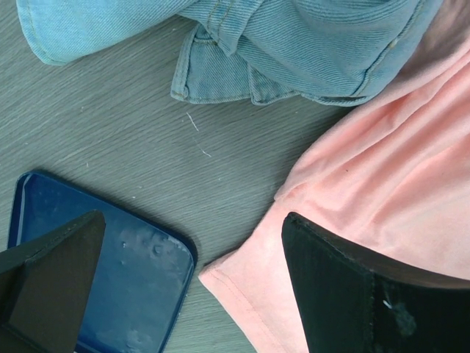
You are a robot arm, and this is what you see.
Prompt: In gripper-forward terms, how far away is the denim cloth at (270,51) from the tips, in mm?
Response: Roughly 63 millimetres.

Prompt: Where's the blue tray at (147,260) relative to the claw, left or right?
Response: Left.

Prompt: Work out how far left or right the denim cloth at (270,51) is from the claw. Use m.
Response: Right 0.039 metres.

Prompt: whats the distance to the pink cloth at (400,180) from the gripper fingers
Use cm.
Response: Roughly 14.5 centimetres.

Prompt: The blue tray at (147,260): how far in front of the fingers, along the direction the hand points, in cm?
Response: Roughly 4.8 centimetres.

